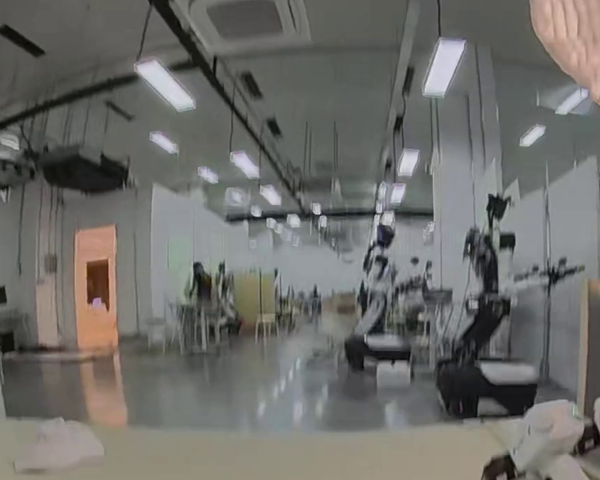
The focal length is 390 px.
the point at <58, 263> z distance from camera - 7.10 metres
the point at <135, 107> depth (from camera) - 6.93 metres
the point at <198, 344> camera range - 6.13 metres
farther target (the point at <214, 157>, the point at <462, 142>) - The point at <214, 157>
